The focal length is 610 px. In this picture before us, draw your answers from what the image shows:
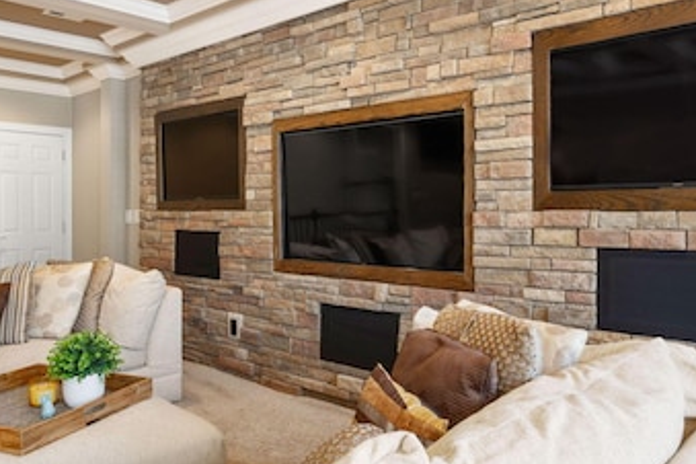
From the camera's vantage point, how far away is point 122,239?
5.72 m

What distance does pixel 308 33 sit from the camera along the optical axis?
3.94 metres

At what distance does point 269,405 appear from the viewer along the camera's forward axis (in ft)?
12.6

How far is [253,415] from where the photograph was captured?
144 inches

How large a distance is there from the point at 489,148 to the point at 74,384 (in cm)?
212

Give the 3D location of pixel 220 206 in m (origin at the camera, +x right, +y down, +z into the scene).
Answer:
(-0.96, -0.20, 4.64)

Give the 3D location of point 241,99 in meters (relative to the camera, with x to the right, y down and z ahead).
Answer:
(-0.77, -0.97, 4.44)

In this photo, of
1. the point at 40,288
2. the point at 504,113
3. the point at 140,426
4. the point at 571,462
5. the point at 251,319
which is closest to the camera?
the point at 571,462

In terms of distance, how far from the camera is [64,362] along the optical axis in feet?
7.52

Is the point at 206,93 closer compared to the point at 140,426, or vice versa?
the point at 140,426

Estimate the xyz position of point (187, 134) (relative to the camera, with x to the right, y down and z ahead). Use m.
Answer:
(-1.29, -0.80, 4.95)

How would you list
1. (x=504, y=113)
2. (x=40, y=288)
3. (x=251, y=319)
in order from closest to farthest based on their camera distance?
(x=504, y=113) < (x=40, y=288) < (x=251, y=319)

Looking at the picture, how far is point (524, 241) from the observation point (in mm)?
2937

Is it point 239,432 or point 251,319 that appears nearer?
point 239,432

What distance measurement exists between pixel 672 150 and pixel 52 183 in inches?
242

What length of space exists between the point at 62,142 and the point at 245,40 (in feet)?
11.0

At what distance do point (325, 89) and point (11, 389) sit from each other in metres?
2.35

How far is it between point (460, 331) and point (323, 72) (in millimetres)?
2427

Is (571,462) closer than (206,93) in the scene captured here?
Yes

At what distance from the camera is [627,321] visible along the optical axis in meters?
2.63

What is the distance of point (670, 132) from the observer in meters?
2.51

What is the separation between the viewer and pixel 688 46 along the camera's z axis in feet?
8.02

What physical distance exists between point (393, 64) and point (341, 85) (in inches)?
15.9
